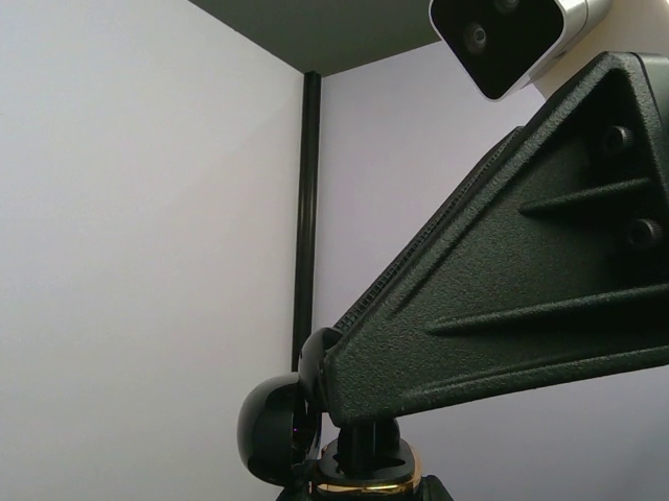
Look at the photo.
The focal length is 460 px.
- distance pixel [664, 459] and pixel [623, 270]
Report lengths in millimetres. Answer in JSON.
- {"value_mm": 657}
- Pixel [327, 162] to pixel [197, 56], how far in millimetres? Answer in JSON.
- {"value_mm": 322}
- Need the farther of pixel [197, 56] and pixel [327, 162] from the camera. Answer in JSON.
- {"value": "pixel [327, 162]"}
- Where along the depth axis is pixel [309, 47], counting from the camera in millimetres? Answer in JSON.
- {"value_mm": 929}
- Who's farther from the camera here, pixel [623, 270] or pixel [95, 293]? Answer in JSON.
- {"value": "pixel [95, 293]"}
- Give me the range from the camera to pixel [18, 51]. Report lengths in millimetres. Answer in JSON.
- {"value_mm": 594}
